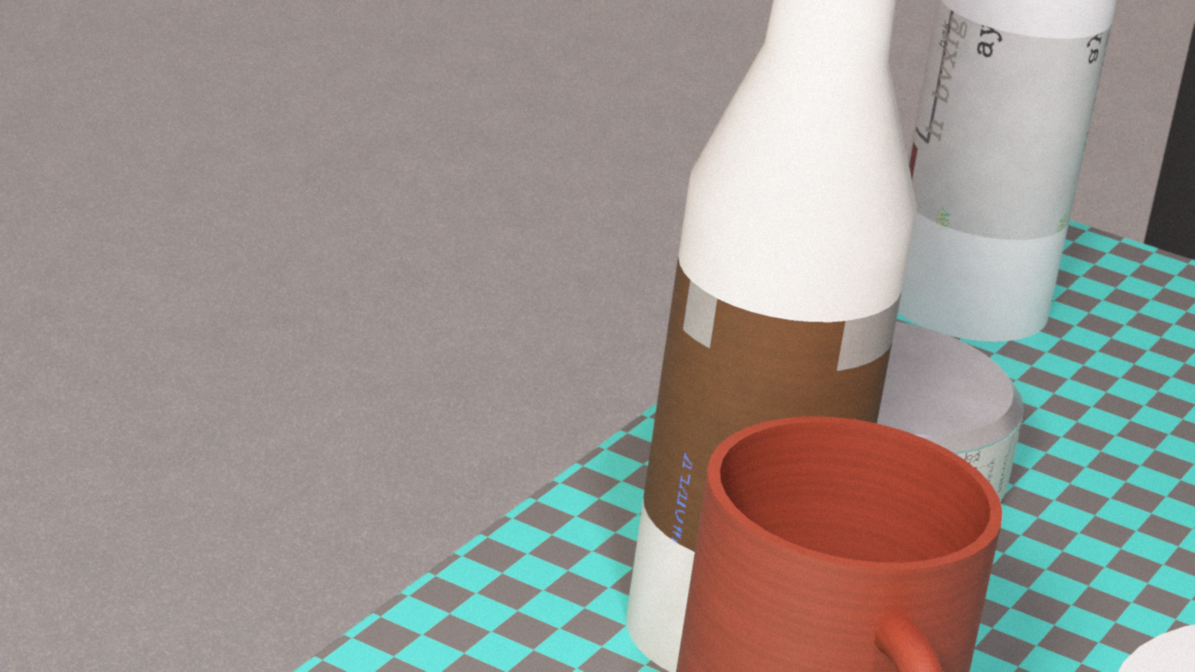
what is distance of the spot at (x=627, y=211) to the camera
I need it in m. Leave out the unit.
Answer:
3.27
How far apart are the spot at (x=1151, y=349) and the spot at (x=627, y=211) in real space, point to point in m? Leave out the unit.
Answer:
2.31
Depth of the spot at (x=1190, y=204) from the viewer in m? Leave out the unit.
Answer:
1.41
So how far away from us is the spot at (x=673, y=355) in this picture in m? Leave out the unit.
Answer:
0.72
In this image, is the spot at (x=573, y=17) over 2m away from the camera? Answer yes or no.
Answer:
Yes
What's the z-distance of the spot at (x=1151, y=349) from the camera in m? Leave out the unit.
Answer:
0.97
